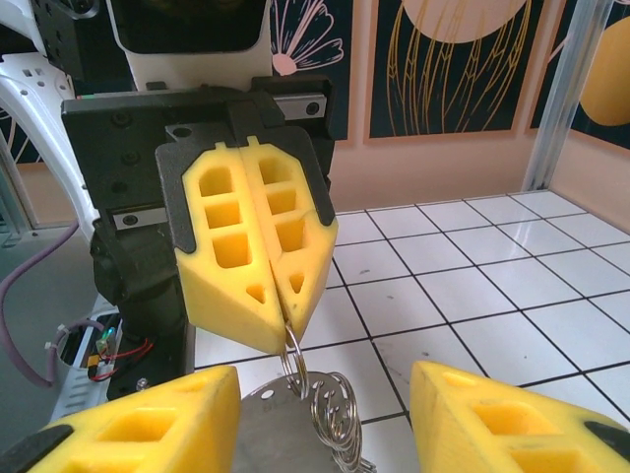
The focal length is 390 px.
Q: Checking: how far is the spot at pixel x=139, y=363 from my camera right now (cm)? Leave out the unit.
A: 40.5
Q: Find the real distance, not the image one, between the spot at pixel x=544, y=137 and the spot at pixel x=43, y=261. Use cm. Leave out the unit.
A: 95.1
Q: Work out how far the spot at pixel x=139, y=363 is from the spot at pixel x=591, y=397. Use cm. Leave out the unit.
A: 45.8
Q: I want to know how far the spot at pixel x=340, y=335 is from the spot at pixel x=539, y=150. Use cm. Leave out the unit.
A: 65.6
